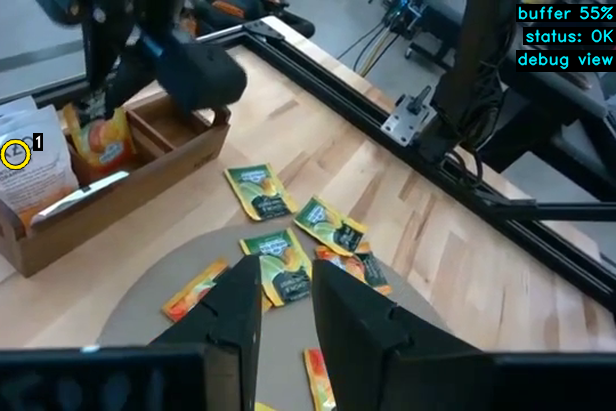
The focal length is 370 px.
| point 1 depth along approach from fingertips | 15.8 centimetres |
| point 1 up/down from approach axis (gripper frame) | Up: 0.3 centimetres |
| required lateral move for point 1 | Left |
